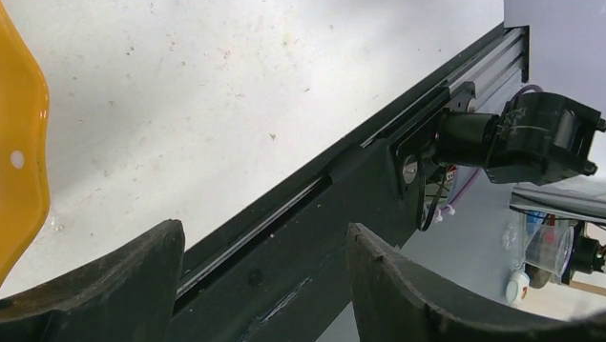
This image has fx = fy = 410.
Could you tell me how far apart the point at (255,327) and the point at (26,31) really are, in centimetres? 25.5 centimetres
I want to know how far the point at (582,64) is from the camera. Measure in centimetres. 64.9 centimetres
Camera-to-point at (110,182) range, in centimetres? 22.6 centimetres
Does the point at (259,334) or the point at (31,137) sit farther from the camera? the point at (259,334)
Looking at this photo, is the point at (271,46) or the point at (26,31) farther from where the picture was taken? the point at (271,46)
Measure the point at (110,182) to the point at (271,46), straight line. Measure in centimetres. 14.8 centimetres
